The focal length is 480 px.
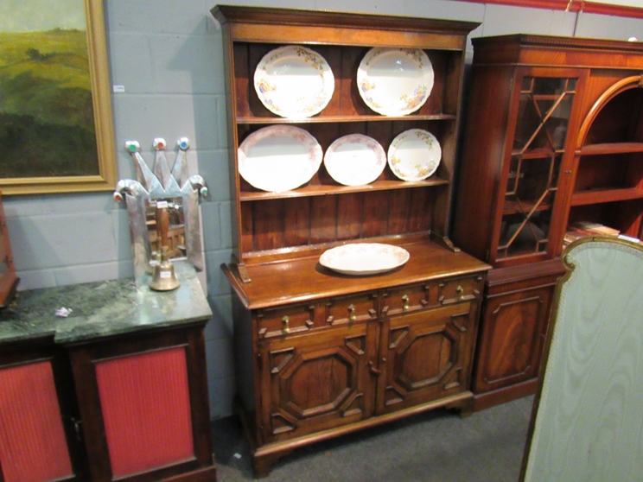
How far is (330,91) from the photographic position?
2084mm

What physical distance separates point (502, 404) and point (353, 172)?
1.47m

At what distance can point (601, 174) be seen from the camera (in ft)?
9.52

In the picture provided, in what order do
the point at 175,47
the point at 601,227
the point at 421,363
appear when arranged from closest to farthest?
the point at 175,47 < the point at 421,363 < the point at 601,227

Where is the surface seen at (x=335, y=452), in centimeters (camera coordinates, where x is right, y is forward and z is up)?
(7, 223, -99)

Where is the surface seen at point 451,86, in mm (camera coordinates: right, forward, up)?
(624, 2291, 740)

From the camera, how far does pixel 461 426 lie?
2.40 metres

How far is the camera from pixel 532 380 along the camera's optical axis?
2602 mm

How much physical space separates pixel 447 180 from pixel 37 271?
1.88 metres

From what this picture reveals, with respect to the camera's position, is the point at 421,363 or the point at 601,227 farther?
the point at 601,227

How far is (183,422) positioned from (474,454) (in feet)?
4.35

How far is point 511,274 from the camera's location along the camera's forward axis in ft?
7.74

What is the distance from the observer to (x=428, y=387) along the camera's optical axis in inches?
91.7

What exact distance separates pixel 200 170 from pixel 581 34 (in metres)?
2.23

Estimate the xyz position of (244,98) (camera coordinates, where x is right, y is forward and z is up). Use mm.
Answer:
(-326, 2014, 603)

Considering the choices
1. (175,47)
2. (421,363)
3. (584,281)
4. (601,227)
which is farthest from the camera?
(601,227)

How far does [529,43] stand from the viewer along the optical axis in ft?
6.70

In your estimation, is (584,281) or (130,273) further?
(130,273)

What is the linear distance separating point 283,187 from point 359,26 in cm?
74

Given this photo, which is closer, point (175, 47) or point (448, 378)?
point (175, 47)

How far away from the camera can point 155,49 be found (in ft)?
6.22

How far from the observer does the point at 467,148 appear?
2.39 m

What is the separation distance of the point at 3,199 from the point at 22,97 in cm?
40
